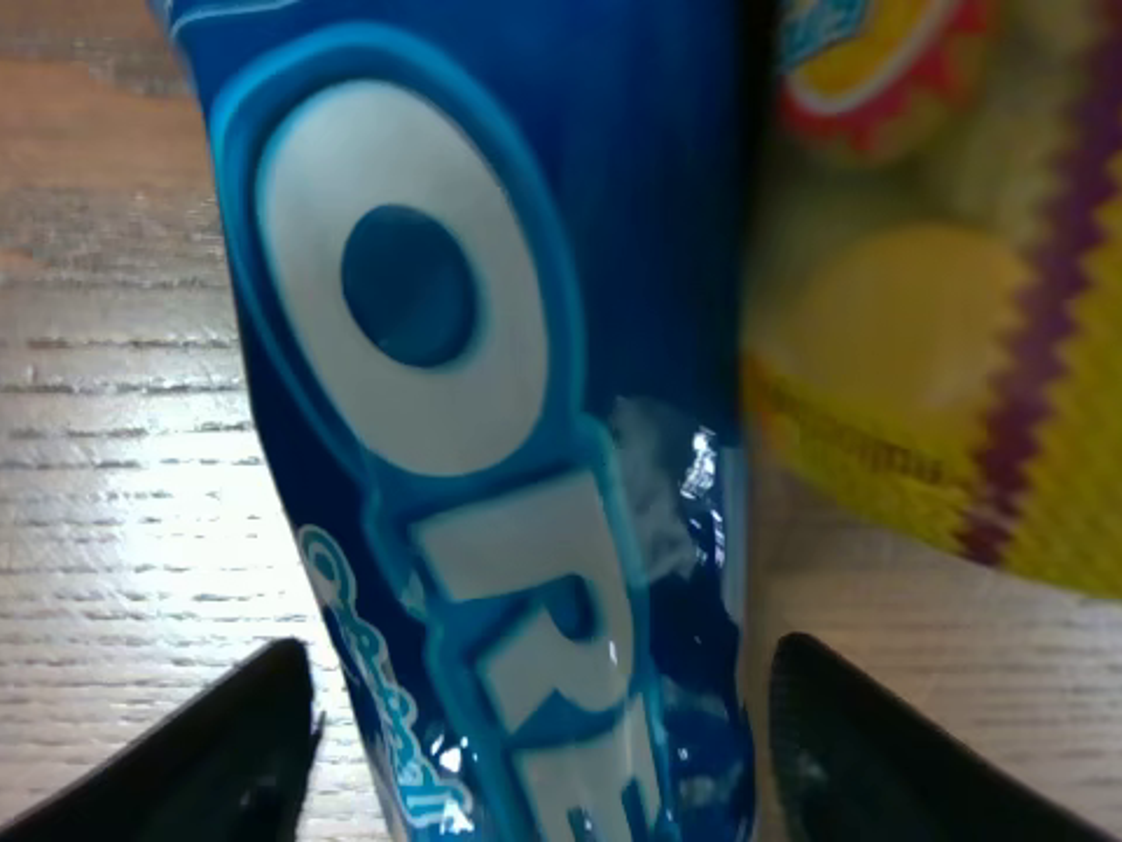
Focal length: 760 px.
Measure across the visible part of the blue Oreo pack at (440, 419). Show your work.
True size ≈ 4.4 cm
Edges: (257, 423), (731, 414)
Size in the image = √((731 - 257)² + (423 - 414)²) = 474 px
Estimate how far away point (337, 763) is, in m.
0.117
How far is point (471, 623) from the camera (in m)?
0.076
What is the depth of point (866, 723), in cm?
6.6
